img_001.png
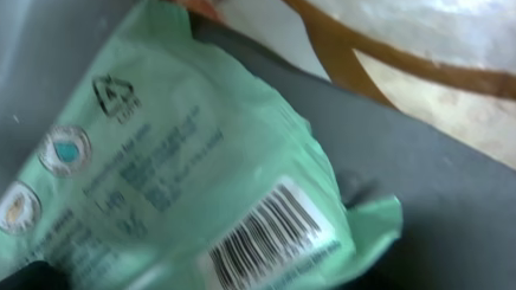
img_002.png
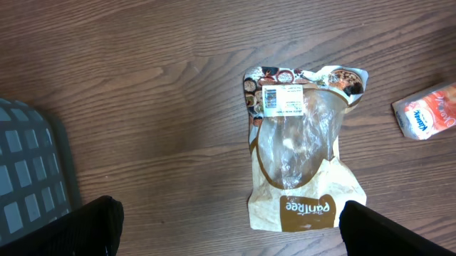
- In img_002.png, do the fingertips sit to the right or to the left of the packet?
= left
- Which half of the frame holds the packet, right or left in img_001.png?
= left
